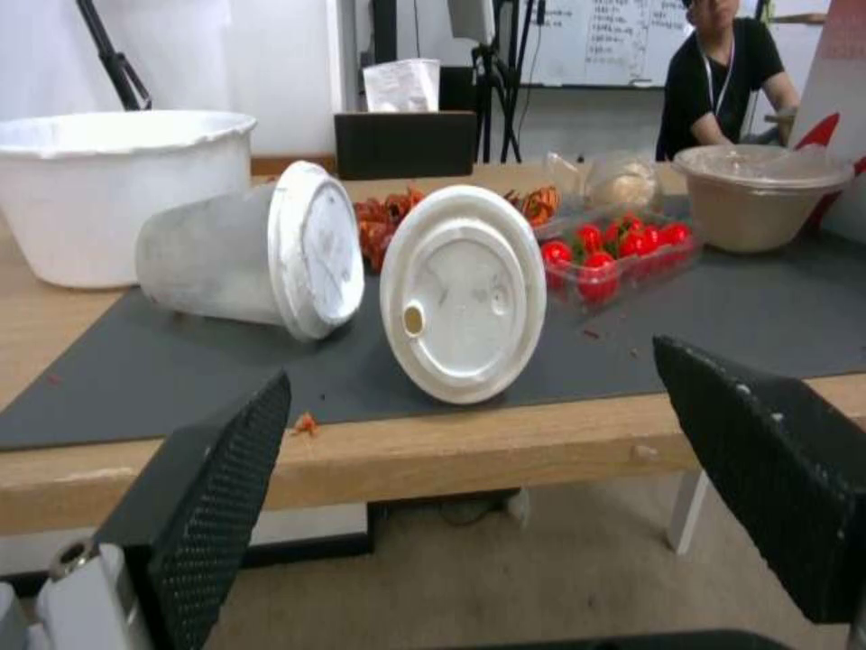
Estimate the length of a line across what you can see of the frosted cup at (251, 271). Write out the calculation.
Real span: about 15.3 cm
Edge pixels: (161, 305), (357, 232)
Span in pixels = sqrt((357 - 161)^2 + (305 - 232)^2) = 209 px
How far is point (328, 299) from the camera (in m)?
0.29
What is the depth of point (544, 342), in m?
0.31
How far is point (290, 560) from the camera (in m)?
1.11
